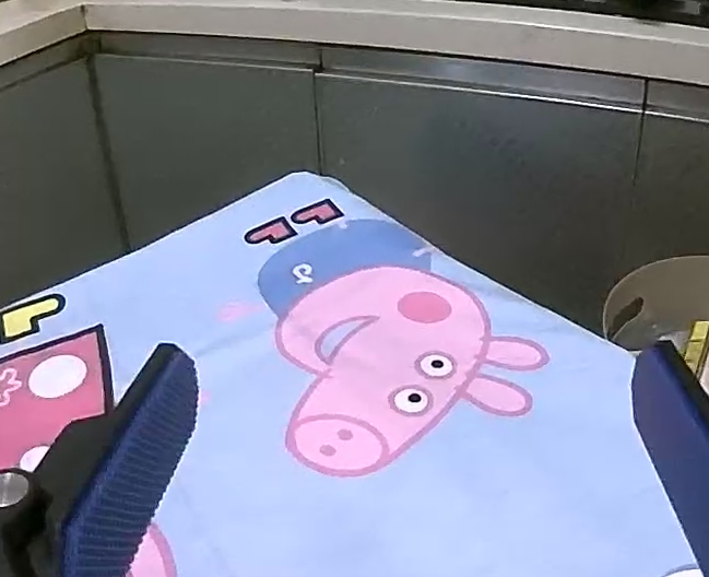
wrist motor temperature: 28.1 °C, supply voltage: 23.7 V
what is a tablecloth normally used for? it's used to cover and protect a table.
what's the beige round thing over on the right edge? a bin or bucket
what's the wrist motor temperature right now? the wrist motor is at 28.1 °C.
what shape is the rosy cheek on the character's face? it's a round oval.
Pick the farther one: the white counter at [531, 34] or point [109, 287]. the white counter at [531, 34]
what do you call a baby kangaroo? a joey
